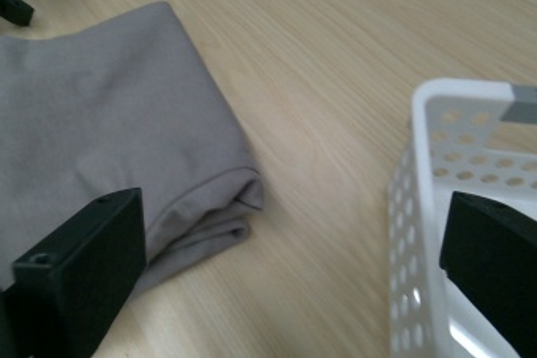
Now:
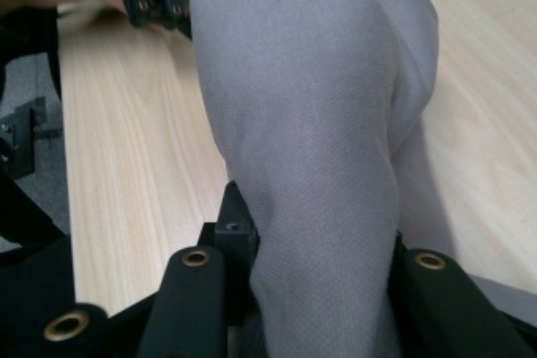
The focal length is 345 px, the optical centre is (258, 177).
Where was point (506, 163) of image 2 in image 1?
[235, 69]
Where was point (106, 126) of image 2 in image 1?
out of view
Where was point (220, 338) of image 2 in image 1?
on the gripper
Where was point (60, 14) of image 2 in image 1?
out of view
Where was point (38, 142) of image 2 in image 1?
out of view
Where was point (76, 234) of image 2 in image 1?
out of view
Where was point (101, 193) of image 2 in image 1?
out of view
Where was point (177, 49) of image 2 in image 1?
out of view
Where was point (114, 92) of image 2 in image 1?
out of view
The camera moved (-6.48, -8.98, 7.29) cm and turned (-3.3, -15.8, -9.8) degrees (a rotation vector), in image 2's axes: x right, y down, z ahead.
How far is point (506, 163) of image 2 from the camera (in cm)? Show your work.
Match in image 1: (235, 69)
Lens distortion: small
With the camera's turn undone = (235, 69) rotated by (3.3, 15.8, 9.8) degrees = (353, 49)
Disparity in x = 353 - 506 = -153 px
Pixels from centre = 353 - 258 = 95 px
Depth = (focal length * move right - pixels from centre * move ahead) / disparity = (345 * (-6.48) - 95 * 7.29) / (-153) = (-2235.6 - 692.55) / (-153) = -2928.15 / (-153) = 19.1 cm
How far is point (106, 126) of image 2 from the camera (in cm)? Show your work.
Match in image 1: out of view, so can't triangulate
Depth ~ 25.5 cm
